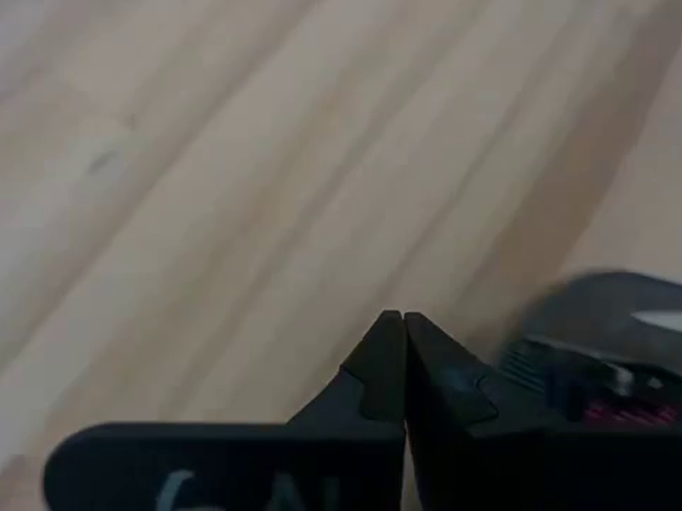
Prompt: Is point column 262, row 22 less than 10 cm out from the lens?
(1) No
(2) Yes
Response: 1

Prompt: Work out how far point column 368, row 74 is from the camera's viewpoint.
(1) 6 cm
(2) 18 cm
(3) 10 cm
(4) 33 cm
Response: 2

Prompt: Distance, point column 262, row 22 to point column 368, row 74?
(1) 5 cm
(2) 2 cm
Response: 1

Prompt: Tell me the distance between point column 368, row 307 and point column 260, row 349.
(1) 2 cm
(2) 4 cm
Response: 2

Prompt: Now find how far point column 638, row 98 is from point column 610, row 168.
(1) 11 cm
(2) 8 cm
(3) 3 cm
(4) 5 cm
Response: 3

